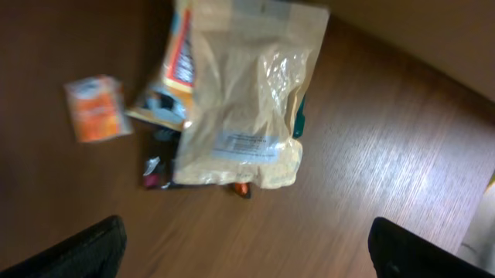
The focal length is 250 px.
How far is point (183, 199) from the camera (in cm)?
35.3
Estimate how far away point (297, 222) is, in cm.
35.8
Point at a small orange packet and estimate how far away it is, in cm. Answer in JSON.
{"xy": [100, 120], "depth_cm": 35.1}
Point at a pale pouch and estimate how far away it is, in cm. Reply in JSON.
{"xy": [257, 38], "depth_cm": 31.6}
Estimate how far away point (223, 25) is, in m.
0.318
